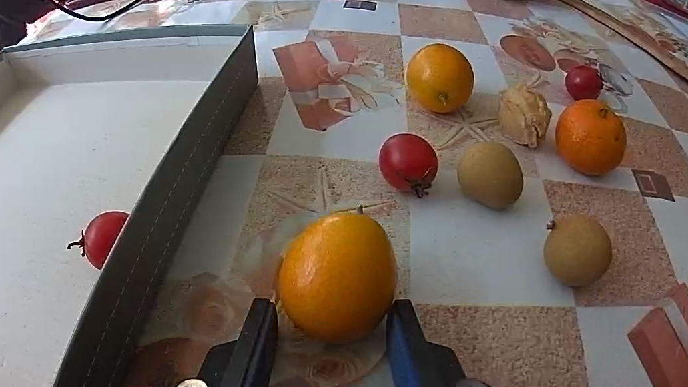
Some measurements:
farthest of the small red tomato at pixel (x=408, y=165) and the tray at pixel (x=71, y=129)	The tray.
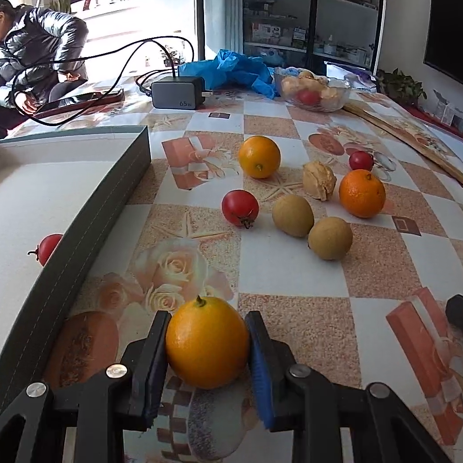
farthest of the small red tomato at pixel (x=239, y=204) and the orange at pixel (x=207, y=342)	The small red tomato.
